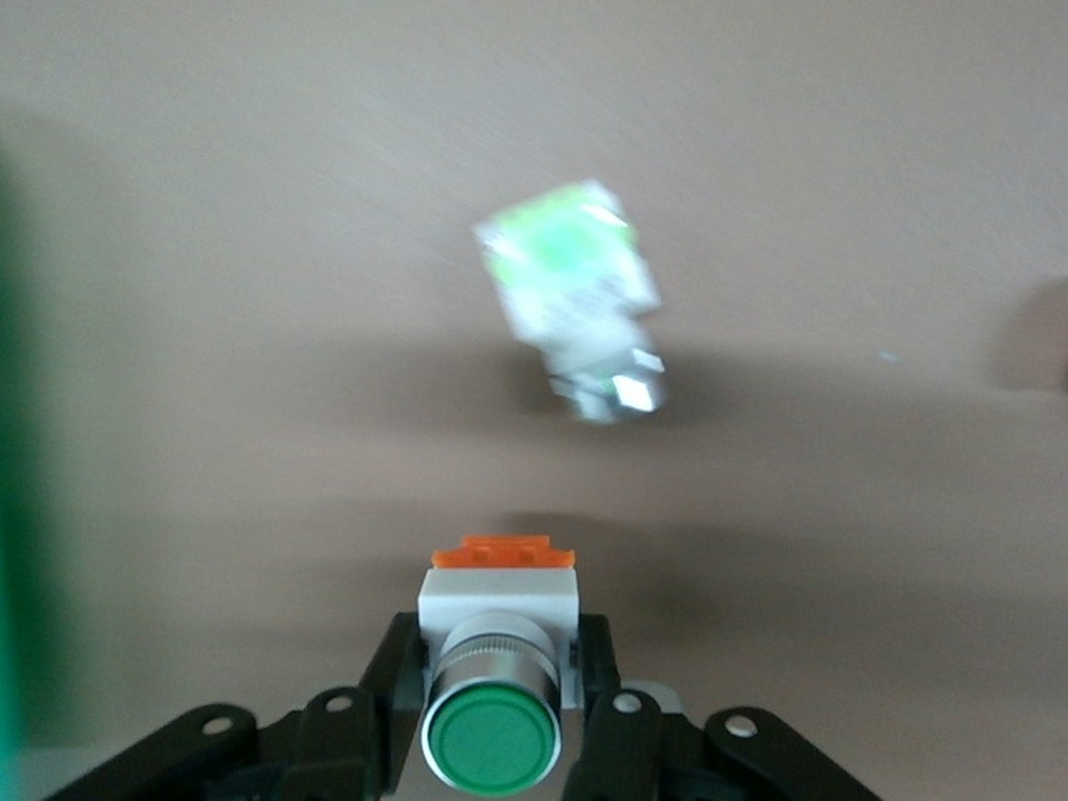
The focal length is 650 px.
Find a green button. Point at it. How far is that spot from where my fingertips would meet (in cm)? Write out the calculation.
Where the fingertips would meet: at (498, 652), depth ≈ 16.4 cm
Green button: at (491, 738), depth ≈ 13.1 cm
Ahead = object depth - fingertip depth = 13.1 - 16.4 = -3.3 cm
Right of the fingertips ≈ 0.1 cm
Down from the fingertips ≈ 0.5 cm
Total distance = sqrt(ahead^2 + right^2 + down^2) = sqrt((-3.3)^2 + 0.1^2 + 0.5^2) = 3.3 cm
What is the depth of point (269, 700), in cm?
23.9
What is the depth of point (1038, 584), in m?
0.228
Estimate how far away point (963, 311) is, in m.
0.205
